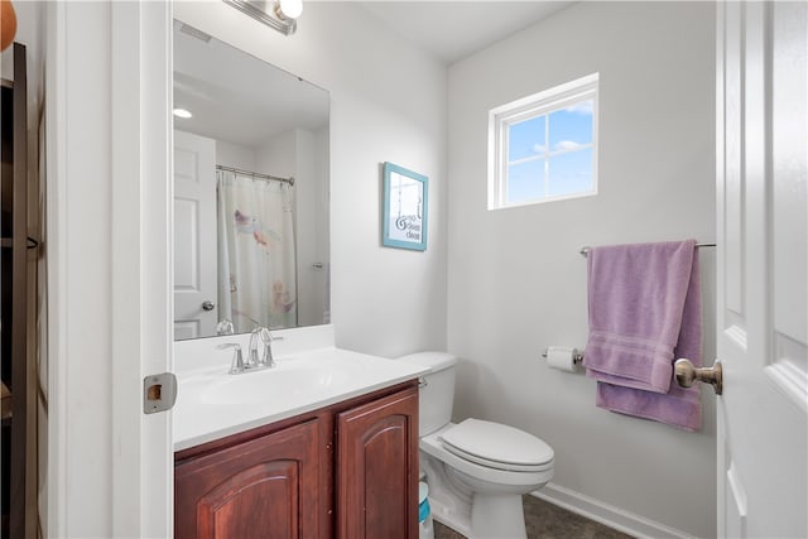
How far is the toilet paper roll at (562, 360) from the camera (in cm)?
172.0
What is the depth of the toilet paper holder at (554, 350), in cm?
168.9
